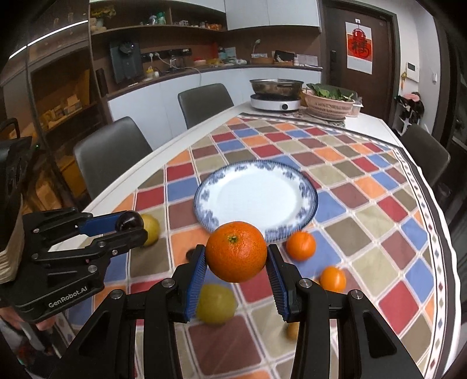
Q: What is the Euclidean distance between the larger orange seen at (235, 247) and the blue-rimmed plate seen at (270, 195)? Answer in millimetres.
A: 231 mm.
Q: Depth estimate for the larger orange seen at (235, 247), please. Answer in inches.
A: 3.9 in.
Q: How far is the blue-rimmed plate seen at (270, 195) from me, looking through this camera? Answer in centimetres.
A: 32.0 cm.
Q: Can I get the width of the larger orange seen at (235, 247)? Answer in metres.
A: 0.038 m.
